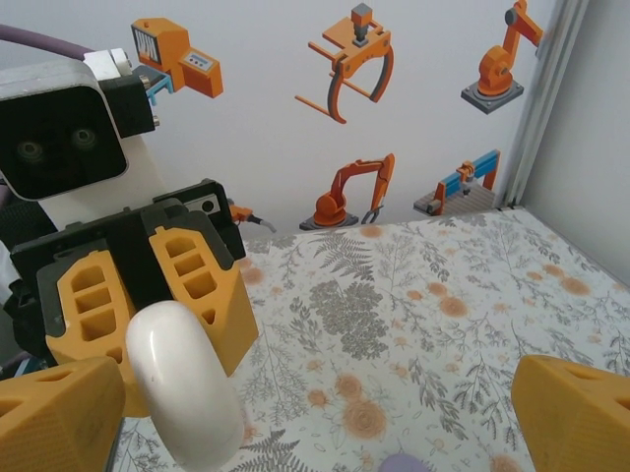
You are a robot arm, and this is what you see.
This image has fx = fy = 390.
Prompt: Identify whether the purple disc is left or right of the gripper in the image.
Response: Right.

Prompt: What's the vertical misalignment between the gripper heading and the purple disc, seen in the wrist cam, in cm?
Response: 29.5 centimeters down.

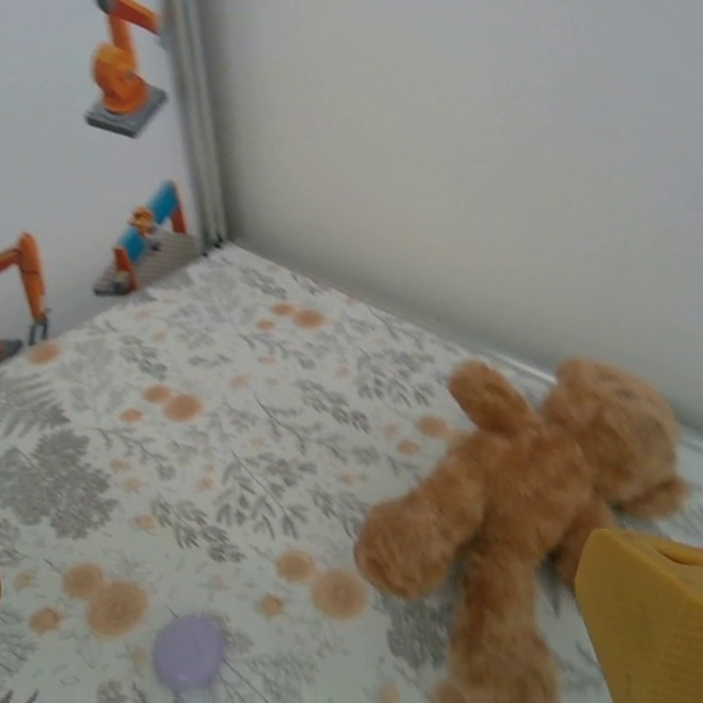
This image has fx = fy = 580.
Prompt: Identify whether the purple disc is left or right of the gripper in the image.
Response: Left.

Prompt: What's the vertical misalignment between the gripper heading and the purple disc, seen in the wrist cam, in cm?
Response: 29.3 centimeters down.

